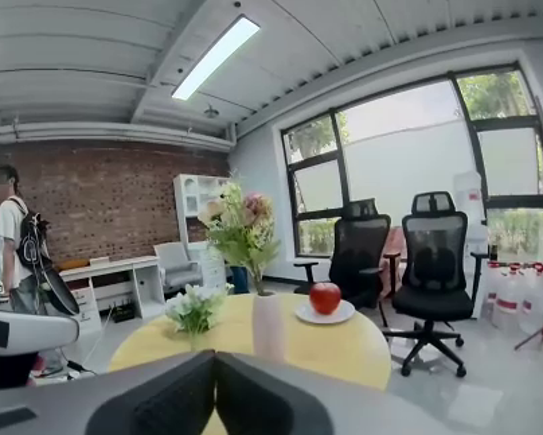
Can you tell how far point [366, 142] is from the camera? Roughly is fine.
Roughly 282 centimetres.
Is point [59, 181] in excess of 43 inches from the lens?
Yes.
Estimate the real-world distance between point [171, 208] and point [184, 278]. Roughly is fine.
Roughly 120 centimetres.
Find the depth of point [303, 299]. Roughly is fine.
Roughly 64 centimetres.
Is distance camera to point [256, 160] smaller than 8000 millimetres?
Yes.
